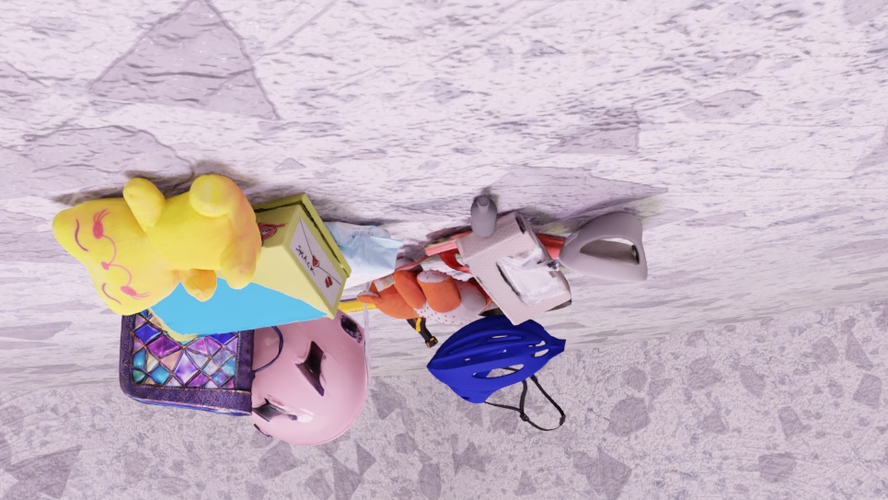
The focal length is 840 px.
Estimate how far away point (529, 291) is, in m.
1.379
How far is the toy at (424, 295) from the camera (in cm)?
120.8
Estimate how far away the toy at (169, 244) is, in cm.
81.3
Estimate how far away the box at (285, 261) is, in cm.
92.0
